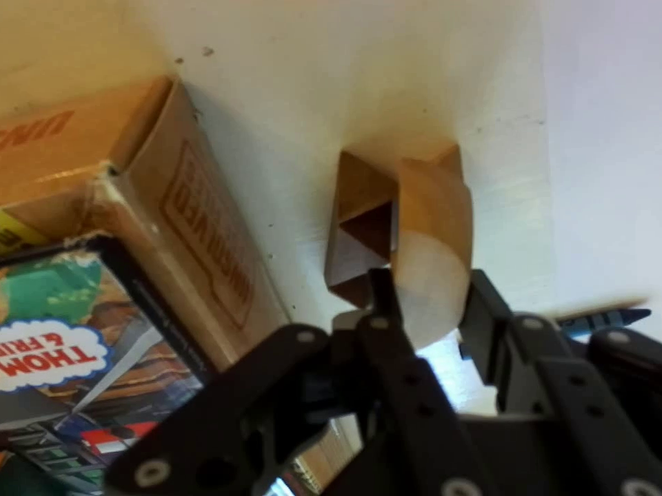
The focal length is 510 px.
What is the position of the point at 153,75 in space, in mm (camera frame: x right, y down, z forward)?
(-54, -53, 155)

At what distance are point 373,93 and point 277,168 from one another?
43 millimetres

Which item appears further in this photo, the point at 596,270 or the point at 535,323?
the point at 596,270

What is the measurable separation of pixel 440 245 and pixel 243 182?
0.076 metres

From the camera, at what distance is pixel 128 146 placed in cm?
12.2

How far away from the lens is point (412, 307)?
0.159 m

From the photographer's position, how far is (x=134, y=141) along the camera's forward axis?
125 millimetres

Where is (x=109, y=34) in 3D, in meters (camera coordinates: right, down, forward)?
(-0.064, -0.062, 0.147)

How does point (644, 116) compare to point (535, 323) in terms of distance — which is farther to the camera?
point (644, 116)

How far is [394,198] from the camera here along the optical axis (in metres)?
0.162

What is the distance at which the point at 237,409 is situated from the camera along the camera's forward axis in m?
0.095

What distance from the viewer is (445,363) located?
25.6 cm

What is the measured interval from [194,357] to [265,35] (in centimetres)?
9.8

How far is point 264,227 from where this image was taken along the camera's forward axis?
7.72 inches

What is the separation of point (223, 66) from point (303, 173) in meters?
0.045

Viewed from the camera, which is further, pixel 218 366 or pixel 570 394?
pixel 218 366

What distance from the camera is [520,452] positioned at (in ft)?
0.287

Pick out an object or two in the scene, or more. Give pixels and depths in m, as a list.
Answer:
- flat box [35, 376]: 0.154 m
